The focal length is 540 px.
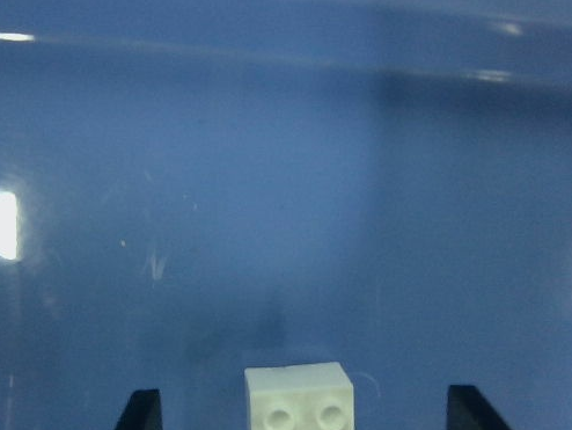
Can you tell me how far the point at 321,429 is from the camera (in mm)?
163

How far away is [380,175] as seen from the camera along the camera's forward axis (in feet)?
0.595

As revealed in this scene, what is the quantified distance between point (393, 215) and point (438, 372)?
0.058 meters

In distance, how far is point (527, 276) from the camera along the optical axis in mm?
193

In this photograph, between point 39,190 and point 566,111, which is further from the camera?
point 566,111

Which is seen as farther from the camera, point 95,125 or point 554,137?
point 554,137

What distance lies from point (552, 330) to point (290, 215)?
0.342ft

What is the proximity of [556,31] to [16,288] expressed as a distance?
181mm

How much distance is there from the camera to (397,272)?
0.608 ft

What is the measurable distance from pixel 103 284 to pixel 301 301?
6.5 centimetres

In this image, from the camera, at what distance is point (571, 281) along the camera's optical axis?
196mm

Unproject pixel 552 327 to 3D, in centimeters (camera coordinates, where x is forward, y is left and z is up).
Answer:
(19.7, -9.5, -4.0)

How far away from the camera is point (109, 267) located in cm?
17.0

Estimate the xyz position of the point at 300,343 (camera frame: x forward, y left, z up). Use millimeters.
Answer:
(182, -5, -43)

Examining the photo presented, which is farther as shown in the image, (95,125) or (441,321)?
(441,321)

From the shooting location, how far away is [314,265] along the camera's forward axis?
0.181 m

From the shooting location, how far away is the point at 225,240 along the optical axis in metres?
0.175

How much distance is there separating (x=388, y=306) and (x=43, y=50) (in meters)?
0.138

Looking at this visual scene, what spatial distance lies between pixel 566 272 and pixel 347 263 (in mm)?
80

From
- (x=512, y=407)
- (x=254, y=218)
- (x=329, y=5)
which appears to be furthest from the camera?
(x=512, y=407)

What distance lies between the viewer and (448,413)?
0.149 meters

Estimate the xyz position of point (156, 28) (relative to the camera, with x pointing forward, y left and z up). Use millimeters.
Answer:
(159, 39, 56)

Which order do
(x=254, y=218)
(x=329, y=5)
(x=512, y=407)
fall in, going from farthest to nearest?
(x=512, y=407) > (x=254, y=218) > (x=329, y=5)
